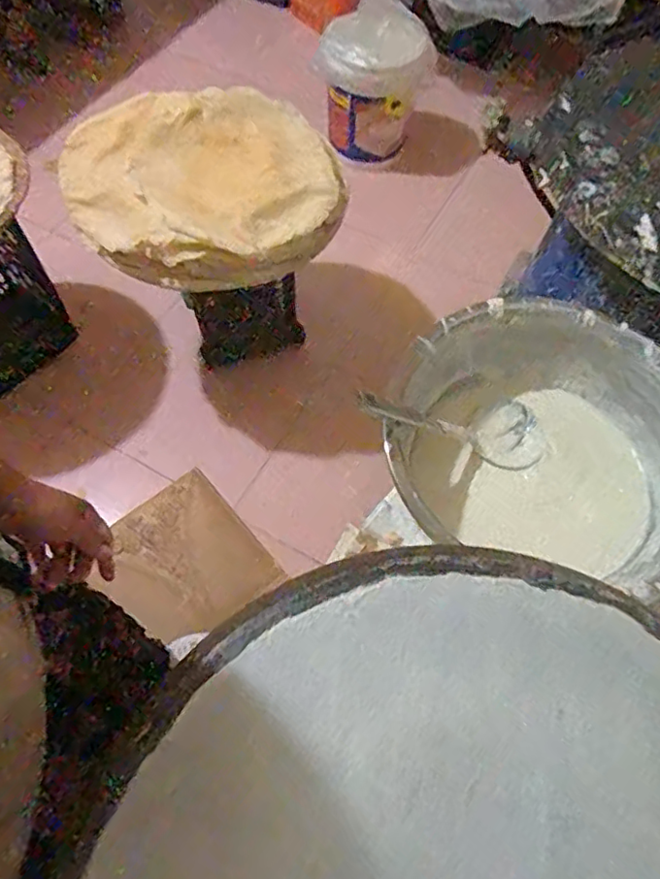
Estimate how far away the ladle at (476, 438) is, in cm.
79.8
